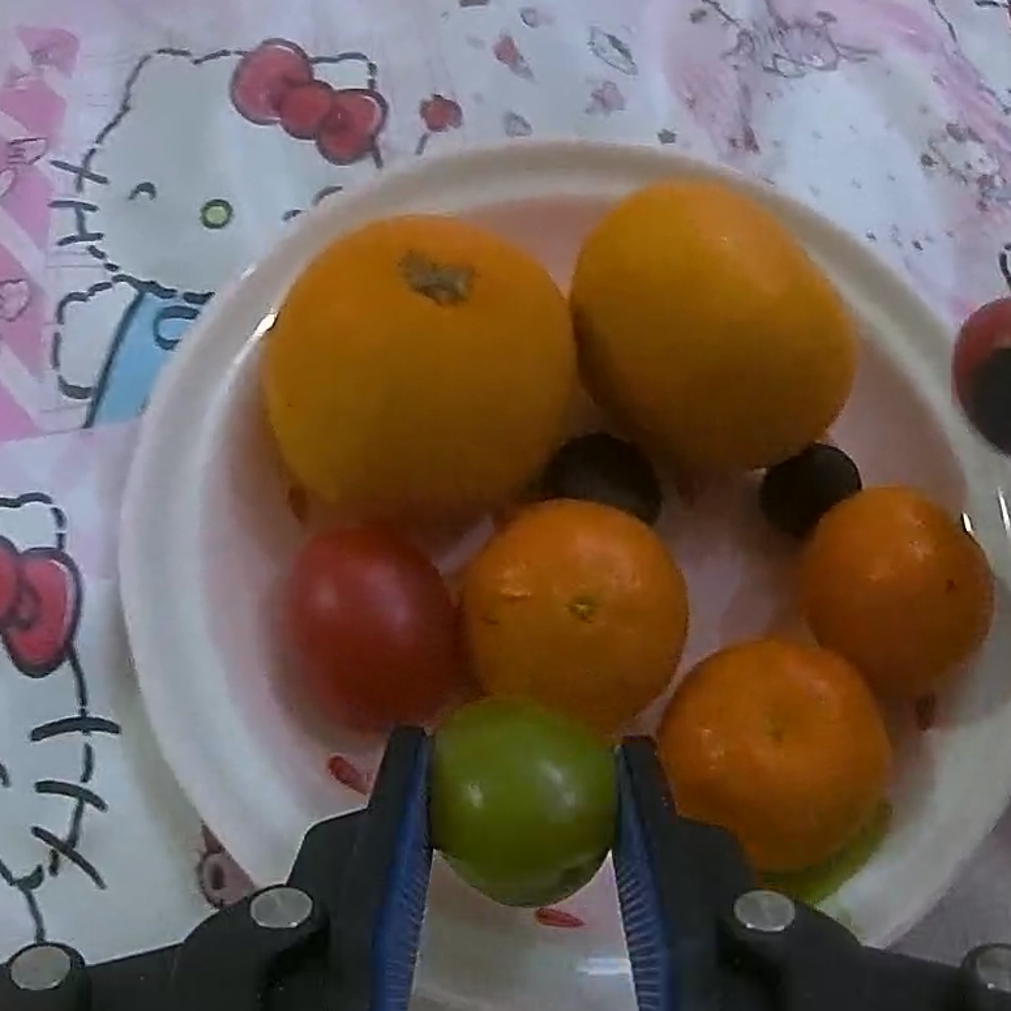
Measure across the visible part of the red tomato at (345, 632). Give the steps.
Real size ≈ 3.3 cm
Edge pixels: (283, 647), (459, 607)
Size in pixels = √((459 - 283)² + (647 - 607)²) = 180 px
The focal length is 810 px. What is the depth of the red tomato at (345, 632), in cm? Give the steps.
Distance = focal length · real size / size in pixels = 810 · 3.3 / 180 = 14.8 cm
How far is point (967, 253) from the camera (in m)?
0.201
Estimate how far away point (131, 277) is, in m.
0.175
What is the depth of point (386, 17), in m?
0.210
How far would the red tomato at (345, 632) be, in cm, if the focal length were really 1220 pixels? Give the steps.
Distance = focal length · real size / size in pixels = 1220 · 3.3 / 180 = 22.4 cm
